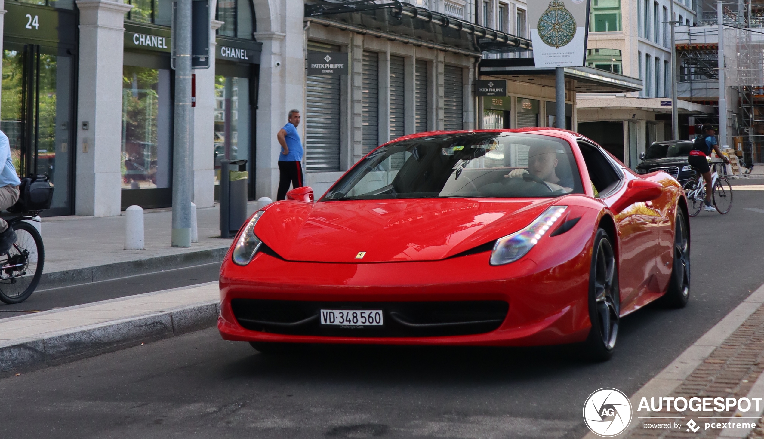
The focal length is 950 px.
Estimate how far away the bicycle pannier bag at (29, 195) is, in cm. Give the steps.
Edges: (7, 208), (49, 208)
True size ≈ 33.7 cm
Size in the image = 49 − 7 = 42 px
Distance from the camera = focal length × true size / size in the image = 950 × 33.7 / 42 = 762.3 cm
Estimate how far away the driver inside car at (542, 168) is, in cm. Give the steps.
Edges: (508, 172), (572, 189)
True size ≈ 38.1 cm
Size in the image = √((572 − 508)² + (189 − 172)²) = 66 px
Distance from the camera = focal length × true size / size in the image = 950 × 38.1 / 66 = 548.4 cm
